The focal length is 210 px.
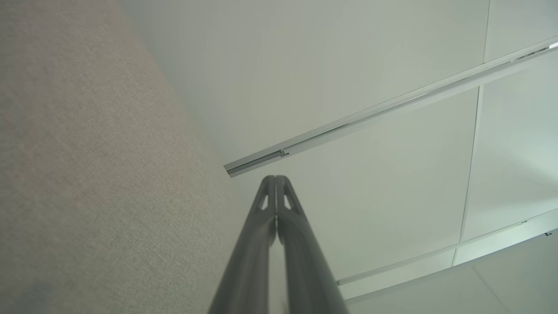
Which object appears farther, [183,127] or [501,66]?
[501,66]

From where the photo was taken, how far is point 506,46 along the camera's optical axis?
473 mm

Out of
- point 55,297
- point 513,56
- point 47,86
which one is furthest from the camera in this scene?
point 513,56

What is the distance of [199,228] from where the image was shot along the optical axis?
29.5 centimetres

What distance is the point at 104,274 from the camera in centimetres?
16.1

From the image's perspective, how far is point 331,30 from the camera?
0.44 m

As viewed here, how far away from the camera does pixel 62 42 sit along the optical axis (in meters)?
0.19

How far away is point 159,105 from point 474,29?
66.7 cm

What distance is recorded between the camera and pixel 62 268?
0.14m

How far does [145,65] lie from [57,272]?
0.955 feet

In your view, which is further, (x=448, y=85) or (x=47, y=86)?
(x=448, y=85)

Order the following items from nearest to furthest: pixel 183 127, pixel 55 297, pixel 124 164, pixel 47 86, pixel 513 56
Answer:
pixel 55 297, pixel 47 86, pixel 124 164, pixel 183 127, pixel 513 56

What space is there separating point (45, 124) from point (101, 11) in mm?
205

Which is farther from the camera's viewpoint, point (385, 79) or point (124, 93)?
point (385, 79)

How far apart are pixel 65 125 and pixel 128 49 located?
177 mm

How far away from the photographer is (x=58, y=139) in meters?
0.16

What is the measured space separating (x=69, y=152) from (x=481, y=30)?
752 millimetres

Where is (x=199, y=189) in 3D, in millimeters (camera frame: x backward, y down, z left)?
(-334, 37, 125)

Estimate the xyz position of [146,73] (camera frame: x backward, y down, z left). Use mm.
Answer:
(-307, -135, 196)

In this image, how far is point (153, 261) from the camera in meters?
0.21

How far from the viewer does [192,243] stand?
26.9 centimetres

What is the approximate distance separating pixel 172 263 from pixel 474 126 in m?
0.80

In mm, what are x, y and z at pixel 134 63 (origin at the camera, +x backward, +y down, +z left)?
(-286, -141, 200)
